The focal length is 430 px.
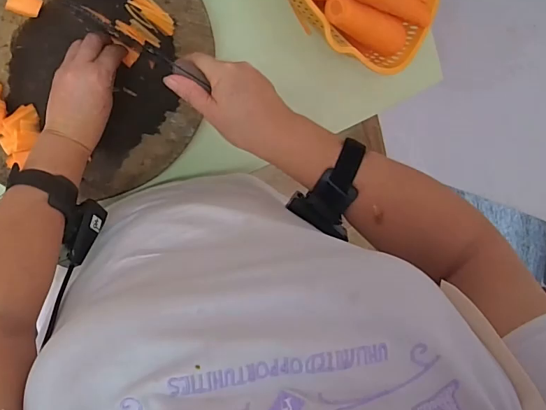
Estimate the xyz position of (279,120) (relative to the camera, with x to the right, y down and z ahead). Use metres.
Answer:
(0.008, -0.077, 0.400)

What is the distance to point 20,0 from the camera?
14.72 inches

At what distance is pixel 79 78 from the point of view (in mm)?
369

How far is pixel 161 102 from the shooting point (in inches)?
18.91

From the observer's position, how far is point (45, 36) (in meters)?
0.410

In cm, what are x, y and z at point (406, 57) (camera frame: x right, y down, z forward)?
(20.2, -18.8, 56.1)

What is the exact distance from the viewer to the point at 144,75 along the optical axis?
463mm

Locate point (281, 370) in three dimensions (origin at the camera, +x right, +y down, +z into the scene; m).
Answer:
(0.010, 0.081, 0.204)

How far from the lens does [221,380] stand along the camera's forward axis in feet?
0.627

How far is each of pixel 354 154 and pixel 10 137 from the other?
0.364 meters

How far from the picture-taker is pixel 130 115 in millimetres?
470

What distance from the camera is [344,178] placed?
373mm

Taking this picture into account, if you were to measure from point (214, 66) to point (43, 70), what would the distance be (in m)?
0.208

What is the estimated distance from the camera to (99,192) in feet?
1.568
